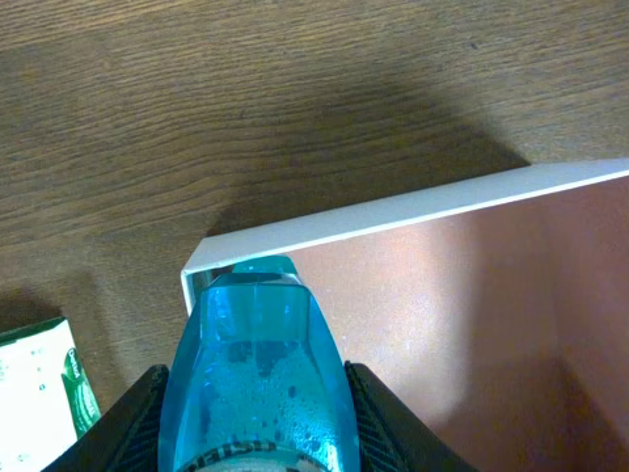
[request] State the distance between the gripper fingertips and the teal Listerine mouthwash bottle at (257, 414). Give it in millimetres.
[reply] 25 millimetres
